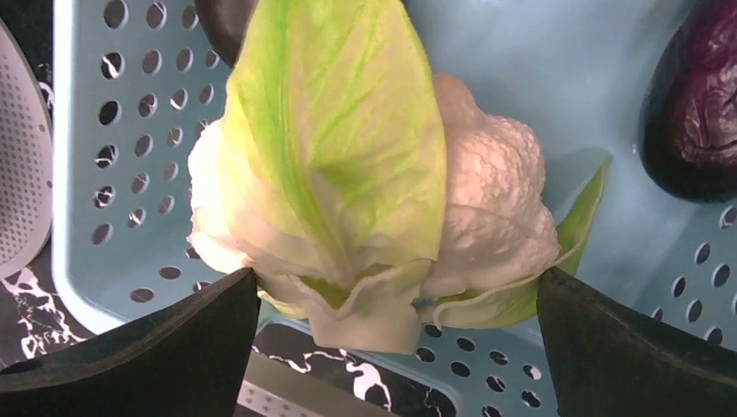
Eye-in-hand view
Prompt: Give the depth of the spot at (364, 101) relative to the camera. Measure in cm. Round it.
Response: It's about 12 centimetres away.

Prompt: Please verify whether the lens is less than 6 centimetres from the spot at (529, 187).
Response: No

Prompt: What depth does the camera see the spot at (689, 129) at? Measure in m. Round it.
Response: Close to 0.14 metres.

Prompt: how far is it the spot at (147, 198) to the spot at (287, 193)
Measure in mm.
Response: Approximately 96 millimetres.

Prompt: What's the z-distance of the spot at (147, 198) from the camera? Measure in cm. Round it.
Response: That's 19 centimetres.

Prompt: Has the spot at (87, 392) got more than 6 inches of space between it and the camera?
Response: No

